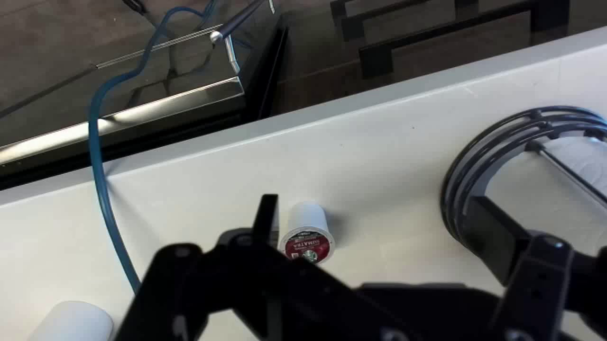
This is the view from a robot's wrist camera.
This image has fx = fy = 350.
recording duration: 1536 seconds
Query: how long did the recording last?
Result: 1536 seconds
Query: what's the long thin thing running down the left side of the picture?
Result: a blue cable or tube
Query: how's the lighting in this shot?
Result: the white surface is brightly lit, while the gripper and the area at the top are quite dark.
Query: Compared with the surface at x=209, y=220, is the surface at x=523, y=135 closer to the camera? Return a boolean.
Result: True
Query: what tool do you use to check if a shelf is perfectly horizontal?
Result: a spirit level
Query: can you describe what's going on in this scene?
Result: a black gripper is reaching over a white surface toward a small white cup with a dark red label. there's a round black wire rack on the right and another white object near the bottom left corner. beyond the surface it's dark, with some shiny and black metal parts.
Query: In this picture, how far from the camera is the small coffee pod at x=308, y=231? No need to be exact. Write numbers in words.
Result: Twenty-nine centimetres.
